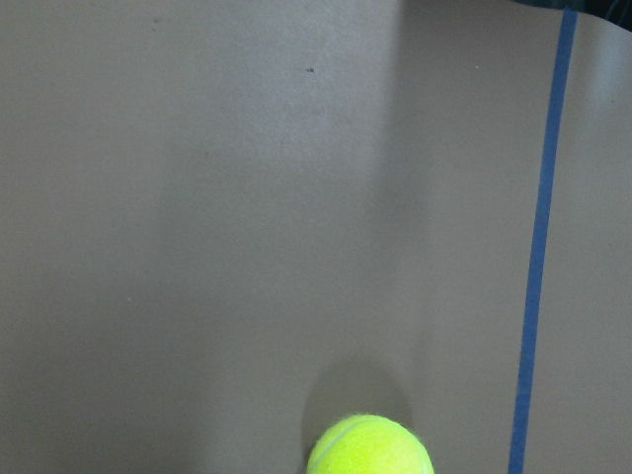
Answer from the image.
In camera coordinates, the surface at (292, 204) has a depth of 28.8 centimetres.
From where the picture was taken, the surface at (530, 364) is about 29.6 centimetres away.
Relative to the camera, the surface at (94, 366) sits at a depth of 26.0 centimetres.
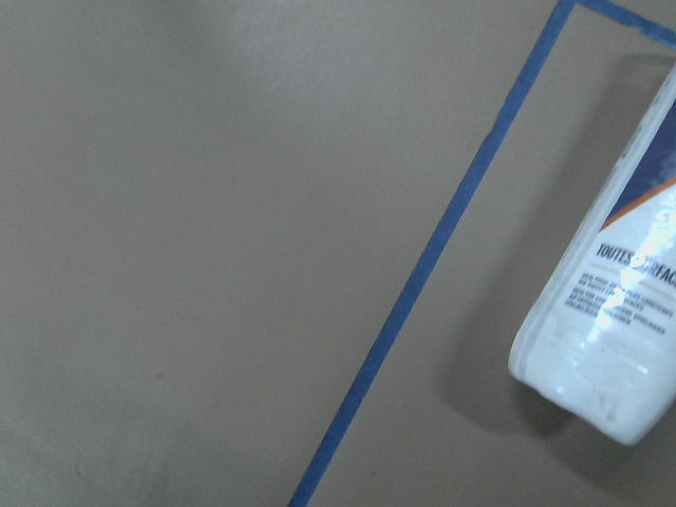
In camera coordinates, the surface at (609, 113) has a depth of 28.9 centimetres.
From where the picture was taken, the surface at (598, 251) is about 23.2 centimetres away.
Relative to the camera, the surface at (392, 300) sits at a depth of 29.1 centimetres.
